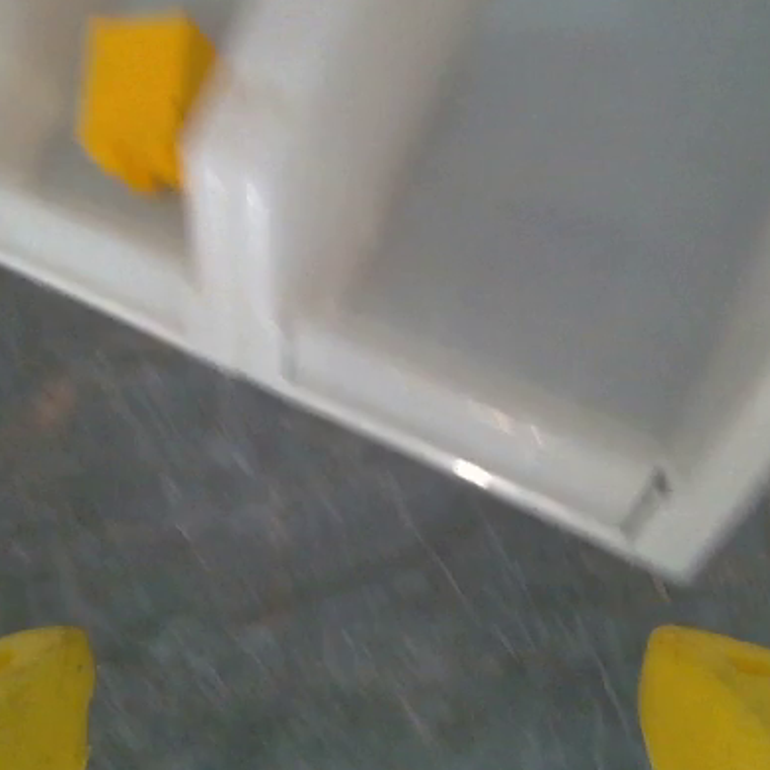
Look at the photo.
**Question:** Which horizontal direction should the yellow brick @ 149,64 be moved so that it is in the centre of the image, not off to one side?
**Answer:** right

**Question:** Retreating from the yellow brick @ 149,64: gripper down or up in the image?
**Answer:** down

